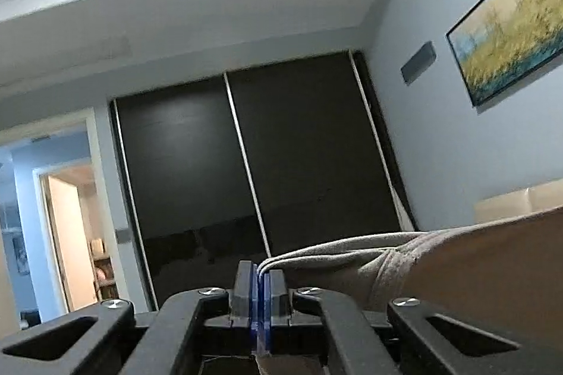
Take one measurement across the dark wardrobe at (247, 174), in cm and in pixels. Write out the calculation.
Real size ≈ 178.7 cm
Edges: (129, 204), (387, 139)
Size in pixels = √((387 - 129)² + (204 - 139)²) = 266 px
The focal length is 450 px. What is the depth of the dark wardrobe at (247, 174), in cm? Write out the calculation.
Depth = focal length · real size / size in pixels = 450 · 178.7 / 266 = 302.3 cm
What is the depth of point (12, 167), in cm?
367.6
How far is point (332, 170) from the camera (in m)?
2.91
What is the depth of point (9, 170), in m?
3.70
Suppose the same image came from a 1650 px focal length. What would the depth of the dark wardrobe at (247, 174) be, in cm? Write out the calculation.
Depth = focal length · real size / size in pixels = 1650 · 178.7 / 266 = 1108.5 cm
